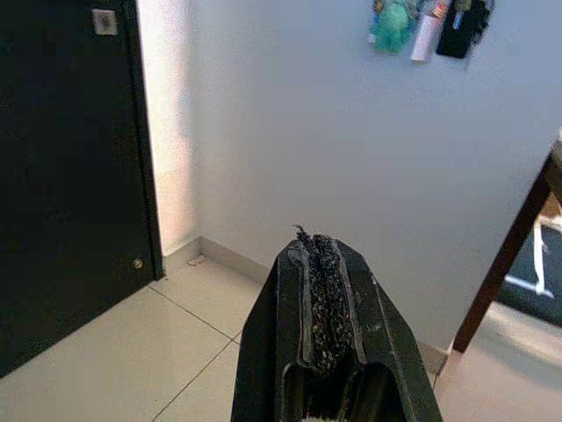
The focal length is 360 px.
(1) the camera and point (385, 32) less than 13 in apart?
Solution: no
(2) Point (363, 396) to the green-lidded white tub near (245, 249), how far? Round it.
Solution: This image doesn't seem to have a green-lidded white tub in it.
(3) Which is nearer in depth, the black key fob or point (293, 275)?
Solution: Point (293, 275) is closer to the camera.
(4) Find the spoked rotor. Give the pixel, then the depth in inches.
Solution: I can't tell, because I don't see any spoked rotor.
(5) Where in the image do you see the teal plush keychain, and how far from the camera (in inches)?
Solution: (392, 22), 29 in
